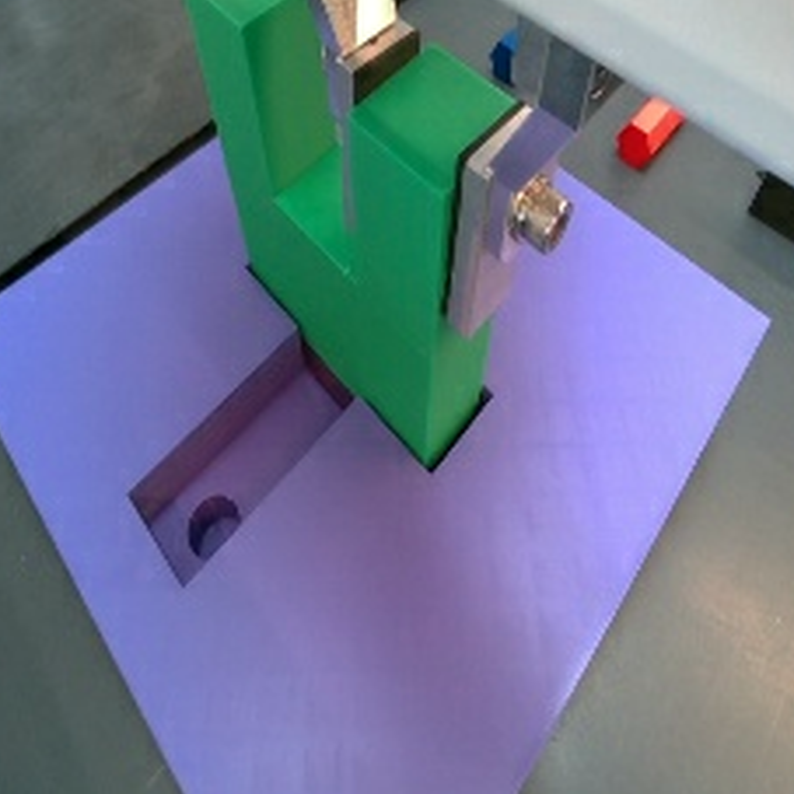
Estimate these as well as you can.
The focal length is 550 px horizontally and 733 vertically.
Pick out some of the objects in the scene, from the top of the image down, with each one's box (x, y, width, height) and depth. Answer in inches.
- blue block: [490, 28, 28, 56]; 14.7 in
- red block: [616, 98, 66, 70]; 12.7 in

